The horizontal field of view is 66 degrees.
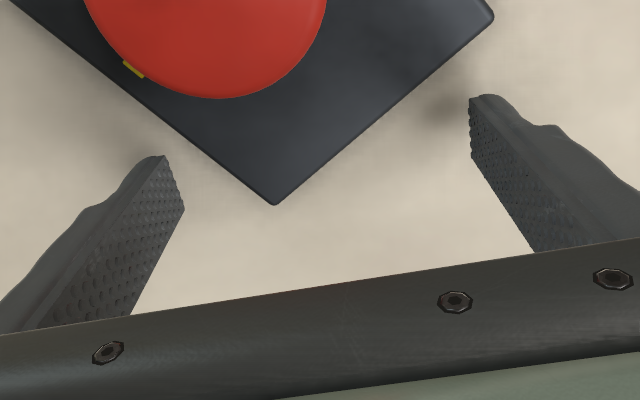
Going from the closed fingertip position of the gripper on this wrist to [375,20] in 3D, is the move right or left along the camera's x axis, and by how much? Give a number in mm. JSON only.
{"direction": "right", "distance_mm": 19}

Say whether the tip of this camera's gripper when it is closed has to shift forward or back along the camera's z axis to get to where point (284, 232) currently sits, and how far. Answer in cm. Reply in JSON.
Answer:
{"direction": "forward", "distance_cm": 4.4}

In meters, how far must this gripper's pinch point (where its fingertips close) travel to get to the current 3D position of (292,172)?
0.016

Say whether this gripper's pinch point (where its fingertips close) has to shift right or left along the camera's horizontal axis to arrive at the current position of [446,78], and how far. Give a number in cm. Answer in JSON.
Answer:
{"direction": "right", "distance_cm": 4.8}

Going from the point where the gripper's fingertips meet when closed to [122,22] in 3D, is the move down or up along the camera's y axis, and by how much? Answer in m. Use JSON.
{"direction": "up", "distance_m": 0.030}

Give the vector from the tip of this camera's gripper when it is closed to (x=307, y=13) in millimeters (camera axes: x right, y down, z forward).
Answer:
(-3, -32, -57)

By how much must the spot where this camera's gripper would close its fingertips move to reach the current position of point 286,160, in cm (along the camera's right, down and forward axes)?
(-1.2, 0.1, 0.8)

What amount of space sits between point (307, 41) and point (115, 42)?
5.1 cm

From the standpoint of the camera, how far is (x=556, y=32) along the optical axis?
176mm

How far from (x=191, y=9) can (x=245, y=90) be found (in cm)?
2.5

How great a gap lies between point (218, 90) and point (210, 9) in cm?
2.2

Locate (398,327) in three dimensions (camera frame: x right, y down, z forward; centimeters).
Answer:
(1.0, 1.7, 6.6)

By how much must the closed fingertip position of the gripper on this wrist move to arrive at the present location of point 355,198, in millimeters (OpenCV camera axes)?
(16, 15, 32)

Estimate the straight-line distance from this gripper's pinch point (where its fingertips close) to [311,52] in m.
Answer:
0.038

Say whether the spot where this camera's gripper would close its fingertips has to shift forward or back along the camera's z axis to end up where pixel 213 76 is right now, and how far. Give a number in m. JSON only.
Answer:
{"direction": "back", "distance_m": 0.048}

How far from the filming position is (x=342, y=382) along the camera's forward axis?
0.199 ft

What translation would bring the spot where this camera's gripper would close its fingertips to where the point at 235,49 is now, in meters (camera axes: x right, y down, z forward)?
(-0.022, -0.024, -0.052)

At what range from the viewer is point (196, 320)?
2.98 inches

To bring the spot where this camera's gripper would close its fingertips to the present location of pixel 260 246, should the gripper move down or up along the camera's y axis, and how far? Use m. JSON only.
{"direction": "down", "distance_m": 0.038}

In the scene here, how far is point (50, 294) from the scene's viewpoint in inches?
4.43
